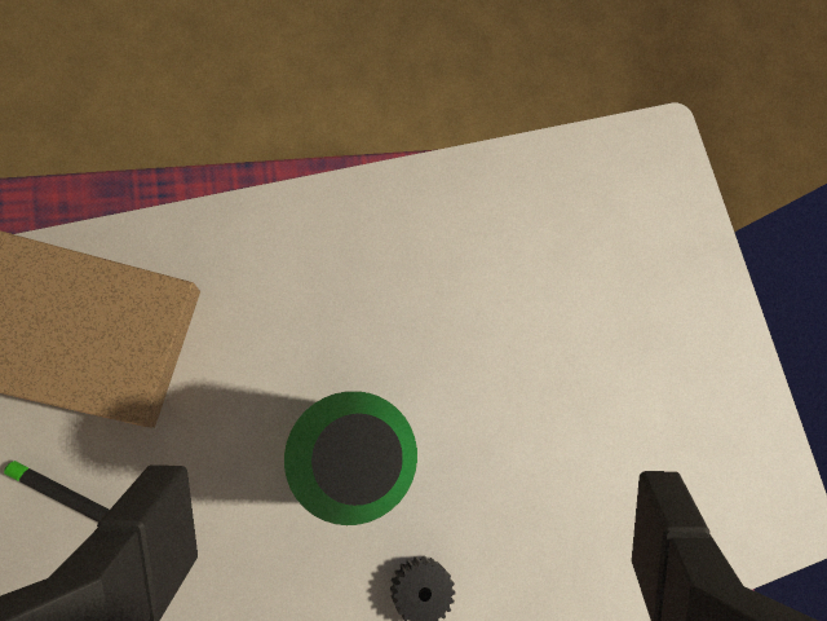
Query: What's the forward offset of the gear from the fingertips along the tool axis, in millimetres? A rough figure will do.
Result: ~197 millimeters
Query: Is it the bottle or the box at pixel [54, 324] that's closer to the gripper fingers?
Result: the bottle
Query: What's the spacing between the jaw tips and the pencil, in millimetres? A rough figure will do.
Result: ~306 millimeters
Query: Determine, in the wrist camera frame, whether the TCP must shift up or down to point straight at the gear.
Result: down
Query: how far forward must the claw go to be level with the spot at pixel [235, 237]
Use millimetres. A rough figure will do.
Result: ~285 millimeters
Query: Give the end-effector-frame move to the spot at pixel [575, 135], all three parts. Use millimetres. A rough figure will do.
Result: right by 75 millimeters / up by 43 millimeters / forward by 362 millimeters
